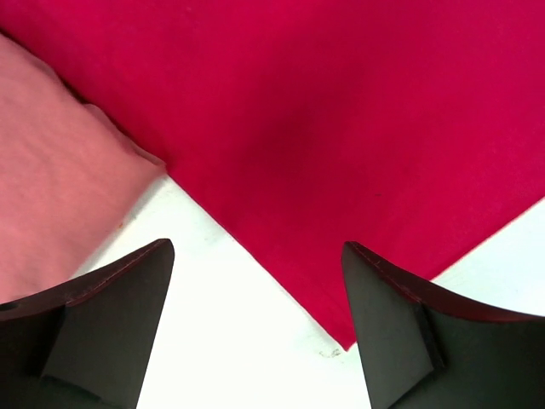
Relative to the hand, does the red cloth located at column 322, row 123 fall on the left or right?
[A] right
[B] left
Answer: A
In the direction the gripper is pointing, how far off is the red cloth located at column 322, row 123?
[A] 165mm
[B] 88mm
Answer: B
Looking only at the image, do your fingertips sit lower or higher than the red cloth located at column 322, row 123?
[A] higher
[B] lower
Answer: B
